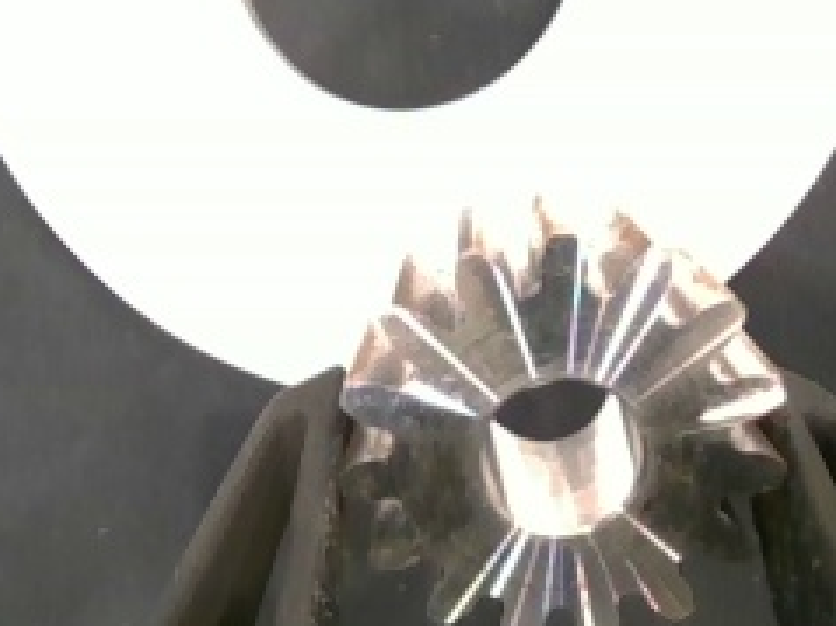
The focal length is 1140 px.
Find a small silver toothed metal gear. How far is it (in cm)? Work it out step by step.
Position in the image: (550, 512)
Endpoints: (428, 611), (673, 254)
Size in the image = √((673 − 428)² + (611 − 254)²) = 433 px
True size ≈ 4.3 cm
Depth = focal length × true size ÷ size in the image = 1140 × 4.3 ÷ 433 = 11.3 cm
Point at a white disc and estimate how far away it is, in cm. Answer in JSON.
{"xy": [239, 194], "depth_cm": 17.2}
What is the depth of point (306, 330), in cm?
17.8
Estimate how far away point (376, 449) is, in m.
0.109
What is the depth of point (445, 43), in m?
0.168
